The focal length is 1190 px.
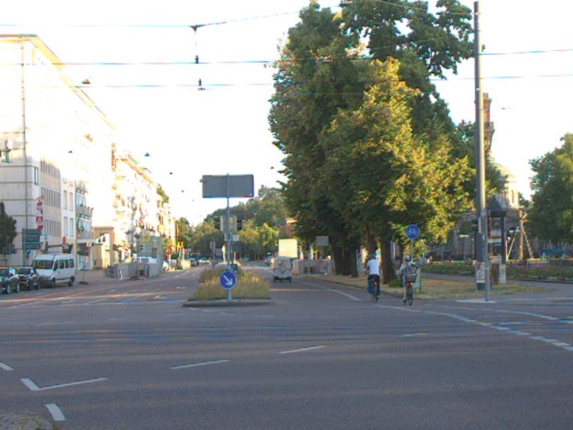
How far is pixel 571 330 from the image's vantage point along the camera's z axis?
23.4 metres

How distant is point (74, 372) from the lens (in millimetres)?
16668

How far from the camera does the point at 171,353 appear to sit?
64.2 ft

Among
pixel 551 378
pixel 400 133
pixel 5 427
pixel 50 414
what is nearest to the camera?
pixel 5 427

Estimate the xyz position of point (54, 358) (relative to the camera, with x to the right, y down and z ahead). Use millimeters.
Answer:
(-3753, 2197, 19111)

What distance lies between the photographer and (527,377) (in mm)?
15814

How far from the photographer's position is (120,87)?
26472mm

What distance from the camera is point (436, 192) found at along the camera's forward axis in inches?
2368

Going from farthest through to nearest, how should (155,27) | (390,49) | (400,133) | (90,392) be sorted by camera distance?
1. (390,49)
2. (400,133)
3. (155,27)
4. (90,392)

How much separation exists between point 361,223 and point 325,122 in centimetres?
701

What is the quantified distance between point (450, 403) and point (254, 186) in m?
33.2

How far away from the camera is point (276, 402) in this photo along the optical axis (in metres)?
13.4

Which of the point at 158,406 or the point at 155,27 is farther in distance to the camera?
the point at 155,27

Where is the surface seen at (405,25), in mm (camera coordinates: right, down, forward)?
(6637, -10021, 66685)

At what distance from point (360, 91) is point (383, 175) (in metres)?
10.3

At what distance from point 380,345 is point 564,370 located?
15.3 ft

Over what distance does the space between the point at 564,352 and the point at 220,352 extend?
5.59 meters

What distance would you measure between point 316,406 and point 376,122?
1888 inches

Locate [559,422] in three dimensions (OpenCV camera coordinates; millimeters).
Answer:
(2700, 1963, 11791)

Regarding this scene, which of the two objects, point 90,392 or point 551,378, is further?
point 551,378

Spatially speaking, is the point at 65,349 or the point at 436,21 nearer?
the point at 65,349

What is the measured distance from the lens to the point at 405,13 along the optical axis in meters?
66.4

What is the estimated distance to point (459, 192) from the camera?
61.6 m
